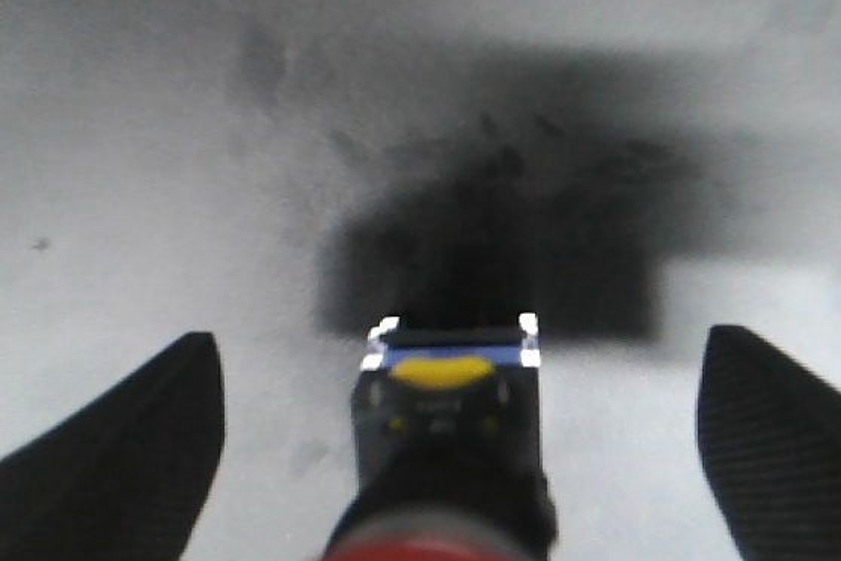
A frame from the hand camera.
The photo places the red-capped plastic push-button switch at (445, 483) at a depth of 4.2 inches.
